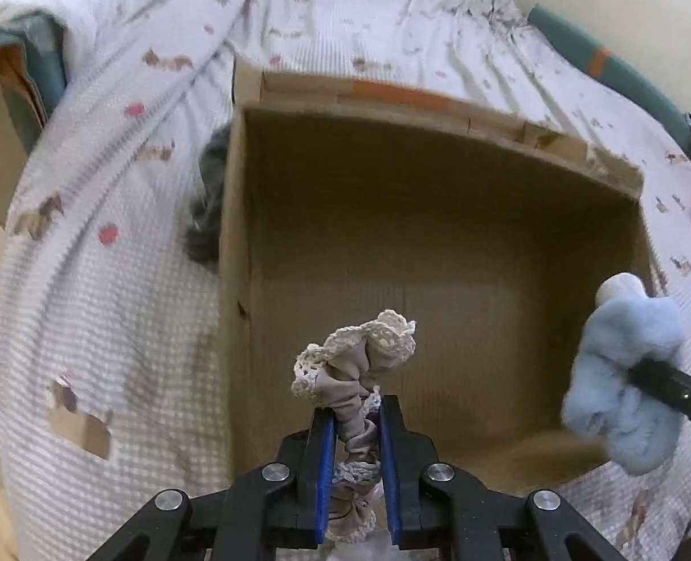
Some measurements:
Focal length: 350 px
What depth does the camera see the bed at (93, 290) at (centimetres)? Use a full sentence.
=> By my estimate, the bed at (93, 290) is 22.8 centimetres from the camera.
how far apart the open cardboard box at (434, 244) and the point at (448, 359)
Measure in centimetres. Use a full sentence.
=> The distance of the open cardboard box at (434, 244) from the point at (448, 359) is about 8.6 centimetres.
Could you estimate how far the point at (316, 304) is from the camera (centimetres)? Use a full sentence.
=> From the lens, the point at (316, 304) is about 23.1 centimetres away.
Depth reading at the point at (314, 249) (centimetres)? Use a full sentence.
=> The distance between the lens and the point at (314, 249) is 23.9 centimetres.
